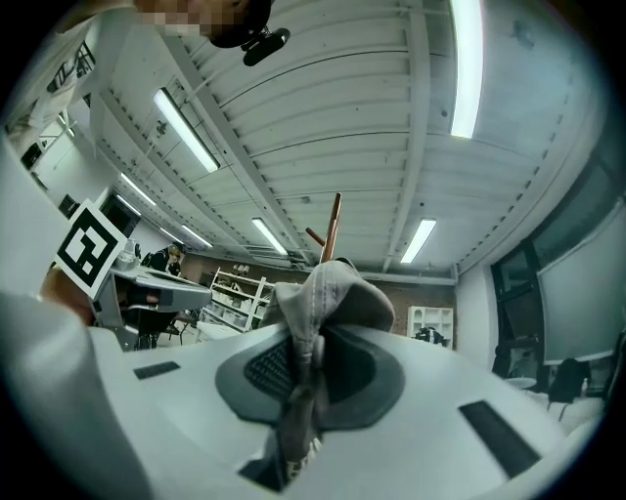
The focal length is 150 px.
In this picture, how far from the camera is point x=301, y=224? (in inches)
100 inches
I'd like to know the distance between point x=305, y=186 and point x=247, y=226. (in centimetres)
185 centimetres
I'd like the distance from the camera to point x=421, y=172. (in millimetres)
1230 millimetres
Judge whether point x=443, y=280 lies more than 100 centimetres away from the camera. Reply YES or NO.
YES
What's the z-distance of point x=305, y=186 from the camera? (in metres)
1.79 metres
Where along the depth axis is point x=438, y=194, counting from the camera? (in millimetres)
1359 millimetres
